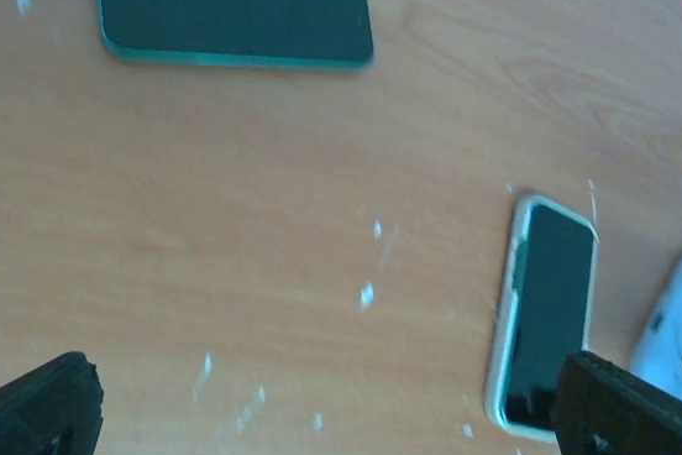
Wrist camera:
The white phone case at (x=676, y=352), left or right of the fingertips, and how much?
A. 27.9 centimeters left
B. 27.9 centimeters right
B

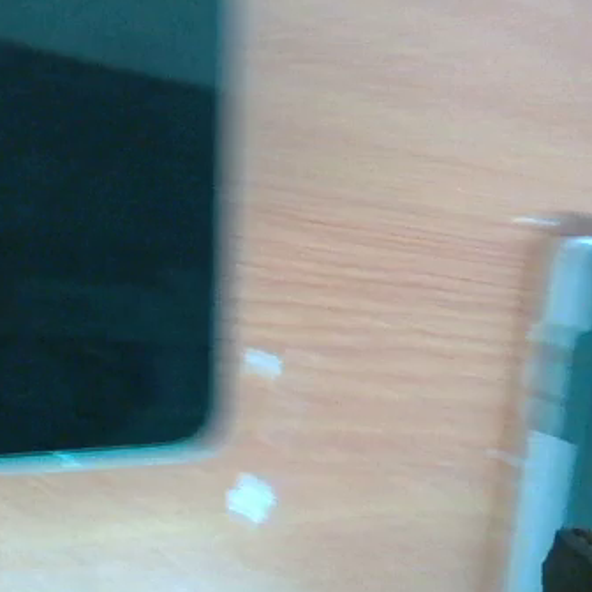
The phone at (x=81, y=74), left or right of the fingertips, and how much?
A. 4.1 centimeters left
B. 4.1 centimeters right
A

